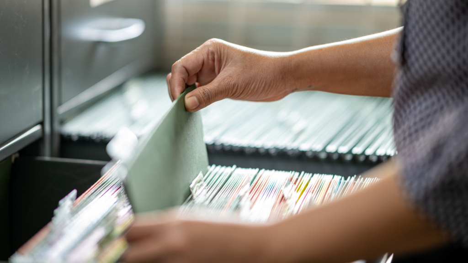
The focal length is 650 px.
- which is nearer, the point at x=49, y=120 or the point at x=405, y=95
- the point at x=405, y=95
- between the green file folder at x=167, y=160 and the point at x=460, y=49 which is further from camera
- the green file folder at x=167, y=160
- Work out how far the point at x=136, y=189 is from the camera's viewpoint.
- ~33.8 inches
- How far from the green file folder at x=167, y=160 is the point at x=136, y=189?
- ~4.3 inches
